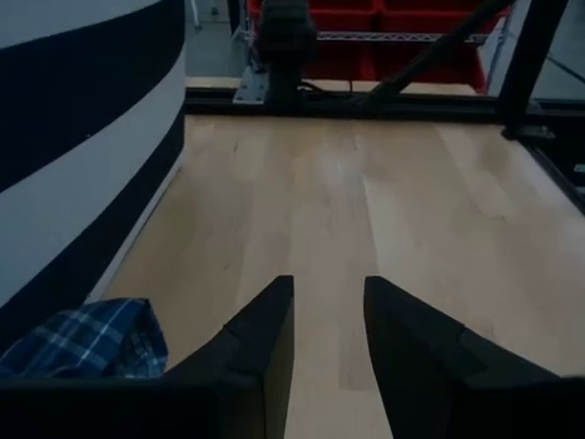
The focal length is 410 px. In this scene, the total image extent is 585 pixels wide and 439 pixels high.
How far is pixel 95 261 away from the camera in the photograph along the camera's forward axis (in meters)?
0.33

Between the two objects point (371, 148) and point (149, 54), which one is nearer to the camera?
point (149, 54)

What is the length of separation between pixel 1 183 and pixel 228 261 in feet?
0.69

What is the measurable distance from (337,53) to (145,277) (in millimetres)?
1713

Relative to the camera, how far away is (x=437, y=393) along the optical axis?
0.06 metres

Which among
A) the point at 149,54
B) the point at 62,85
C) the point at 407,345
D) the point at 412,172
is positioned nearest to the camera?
the point at 407,345

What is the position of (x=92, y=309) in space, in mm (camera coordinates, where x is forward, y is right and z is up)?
(266, -132, -59)

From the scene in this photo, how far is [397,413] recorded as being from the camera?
0.266 ft

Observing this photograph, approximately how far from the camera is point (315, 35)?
0.59 m

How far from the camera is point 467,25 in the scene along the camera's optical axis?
0.59 metres

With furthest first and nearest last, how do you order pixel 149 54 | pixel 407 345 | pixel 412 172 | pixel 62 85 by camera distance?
pixel 412 172, pixel 149 54, pixel 62 85, pixel 407 345

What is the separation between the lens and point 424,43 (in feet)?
5.84

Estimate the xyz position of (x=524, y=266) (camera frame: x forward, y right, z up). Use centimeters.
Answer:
(38.9, 22.4, -4.6)

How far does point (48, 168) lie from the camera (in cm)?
24.7

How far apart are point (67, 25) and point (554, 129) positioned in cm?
69.9

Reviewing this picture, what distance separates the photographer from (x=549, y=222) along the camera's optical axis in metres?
0.45

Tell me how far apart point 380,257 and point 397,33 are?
1.64 meters

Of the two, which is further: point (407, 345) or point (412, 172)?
point (412, 172)

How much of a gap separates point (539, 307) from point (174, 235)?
353mm

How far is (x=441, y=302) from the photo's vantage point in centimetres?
35.1

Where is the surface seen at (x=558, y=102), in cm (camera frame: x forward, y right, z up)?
(68.5, 45.1, 19.9)

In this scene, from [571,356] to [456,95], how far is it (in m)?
0.51

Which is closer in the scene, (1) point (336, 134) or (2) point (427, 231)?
(2) point (427, 231)
